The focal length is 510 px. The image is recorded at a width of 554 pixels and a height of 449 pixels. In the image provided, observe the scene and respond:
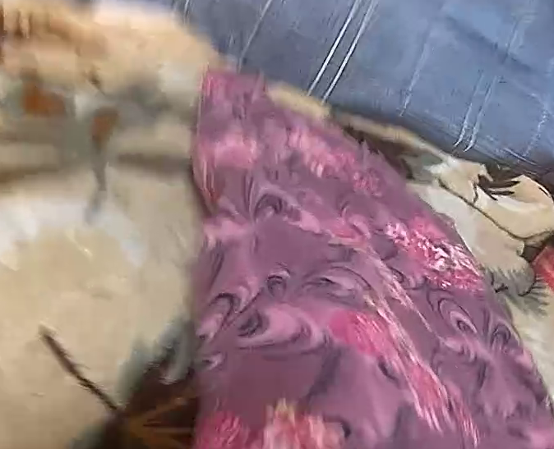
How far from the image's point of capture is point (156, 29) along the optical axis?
369 millimetres

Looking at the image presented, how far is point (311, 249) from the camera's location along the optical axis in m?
0.19

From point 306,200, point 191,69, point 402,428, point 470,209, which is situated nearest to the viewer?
point 402,428

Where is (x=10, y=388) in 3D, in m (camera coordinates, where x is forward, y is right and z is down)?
(0.158, -0.099, 0.053)

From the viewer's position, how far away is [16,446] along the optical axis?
0.15m

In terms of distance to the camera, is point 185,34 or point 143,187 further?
point 185,34

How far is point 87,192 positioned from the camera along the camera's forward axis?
0.24m

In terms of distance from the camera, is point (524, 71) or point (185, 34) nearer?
point (185, 34)

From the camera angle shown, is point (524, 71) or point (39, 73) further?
point (524, 71)

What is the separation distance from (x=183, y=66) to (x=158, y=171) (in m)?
0.12

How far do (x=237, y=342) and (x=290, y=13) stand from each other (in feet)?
1.08

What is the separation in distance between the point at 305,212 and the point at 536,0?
410 mm

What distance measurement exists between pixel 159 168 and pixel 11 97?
0.346ft

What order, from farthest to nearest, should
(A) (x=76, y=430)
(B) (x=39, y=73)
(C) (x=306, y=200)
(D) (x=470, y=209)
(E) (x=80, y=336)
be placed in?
(D) (x=470, y=209)
(B) (x=39, y=73)
(C) (x=306, y=200)
(E) (x=80, y=336)
(A) (x=76, y=430)

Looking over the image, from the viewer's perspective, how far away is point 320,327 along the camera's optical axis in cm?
15.3

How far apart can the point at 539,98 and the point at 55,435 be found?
52.5cm

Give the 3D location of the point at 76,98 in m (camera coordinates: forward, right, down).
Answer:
(0.298, -0.127, -0.085)

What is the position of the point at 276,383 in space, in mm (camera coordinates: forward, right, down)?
(136, -1, 44)

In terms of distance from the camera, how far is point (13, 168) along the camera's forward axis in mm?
229

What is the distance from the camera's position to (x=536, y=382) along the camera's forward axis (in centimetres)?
23.7

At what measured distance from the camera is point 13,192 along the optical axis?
8.58 inches

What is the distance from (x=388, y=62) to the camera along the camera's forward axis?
43.7 cm

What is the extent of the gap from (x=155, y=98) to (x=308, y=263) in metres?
0.21
